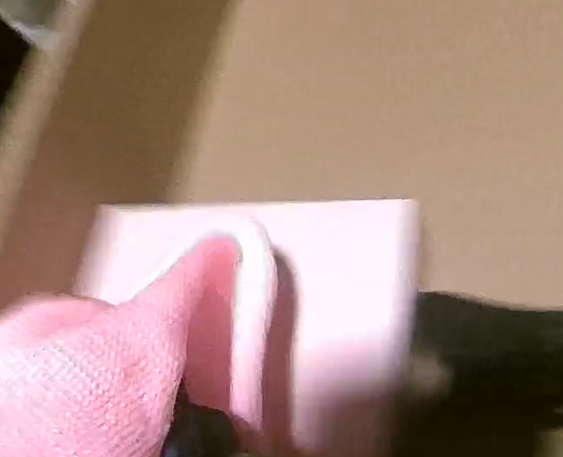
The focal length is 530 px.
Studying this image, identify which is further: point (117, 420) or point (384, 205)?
point (384, 205)

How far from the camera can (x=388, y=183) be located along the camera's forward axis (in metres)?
0.200

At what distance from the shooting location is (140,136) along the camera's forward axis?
22.0 centimetres

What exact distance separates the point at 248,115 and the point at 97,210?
0.086 m

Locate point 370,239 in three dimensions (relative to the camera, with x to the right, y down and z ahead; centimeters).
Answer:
(2.5, 0.3, 14.7)

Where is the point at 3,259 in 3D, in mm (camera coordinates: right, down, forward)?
(-90, 11, 157)

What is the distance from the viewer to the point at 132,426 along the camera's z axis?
0.089 meters

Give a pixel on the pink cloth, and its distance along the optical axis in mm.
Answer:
(68, 400), 86 mm

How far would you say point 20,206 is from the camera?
16.3 centimetres

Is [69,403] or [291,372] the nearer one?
[69,403]

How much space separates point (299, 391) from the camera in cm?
13.6

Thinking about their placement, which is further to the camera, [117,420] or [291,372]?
[291,372]

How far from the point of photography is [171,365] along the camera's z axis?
0.105m

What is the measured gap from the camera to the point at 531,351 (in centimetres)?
14.3

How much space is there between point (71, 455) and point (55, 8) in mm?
1076

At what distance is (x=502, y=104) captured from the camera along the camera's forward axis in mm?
194

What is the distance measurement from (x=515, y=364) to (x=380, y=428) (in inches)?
1.88
